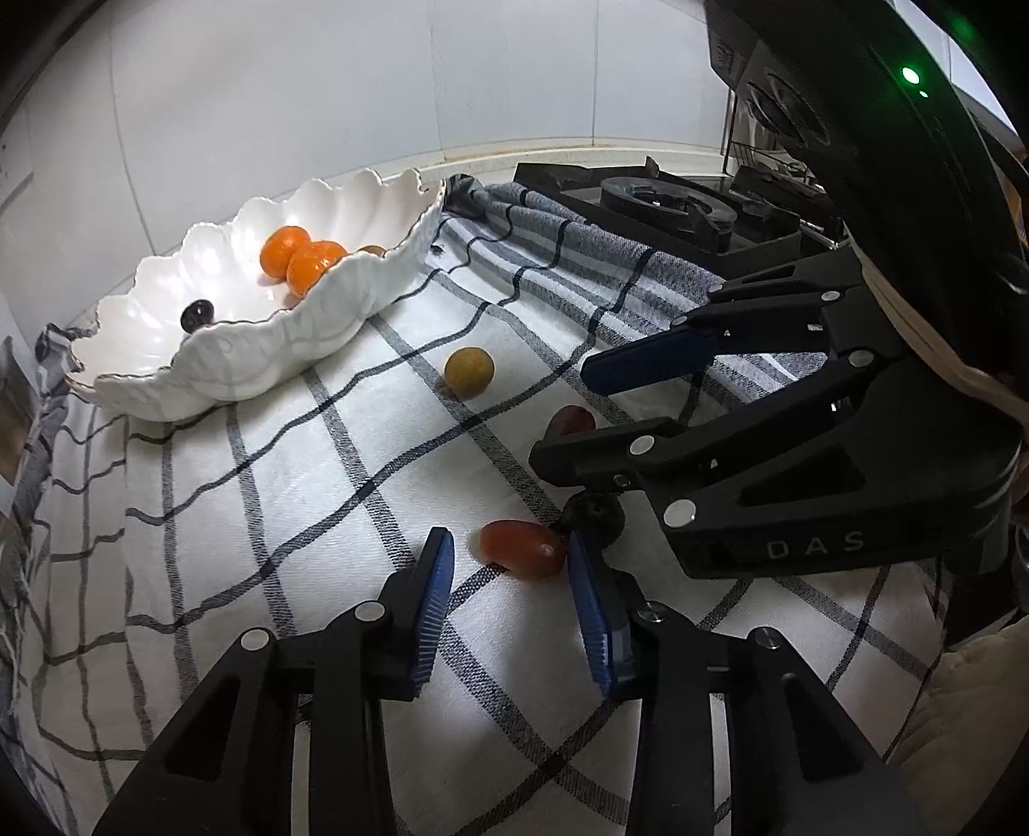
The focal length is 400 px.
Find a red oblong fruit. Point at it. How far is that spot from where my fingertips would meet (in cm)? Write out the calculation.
Where the fingertips would meet: pixel (508, 539), depth ≈ 13.1 cm
Red oblong fruit: pixel (534, 552), depth ≈ 12.3 cm
Ahead = object depth - fingertip depth = 12.3 - 13.1 = -0.8 cm
Right of the fingertips ≈ 0.8 cm
Down from the fingertips ≈ 0.2 cm
Total distance = √(ahead² + right² + down²) = √((-0.8)² + 0.8² + 0.2²) = 1.1 cm
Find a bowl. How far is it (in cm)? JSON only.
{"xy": [173, 375], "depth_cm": 11.7}
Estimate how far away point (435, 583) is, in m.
0.10
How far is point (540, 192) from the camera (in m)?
0.27
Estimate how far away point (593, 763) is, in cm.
8.5
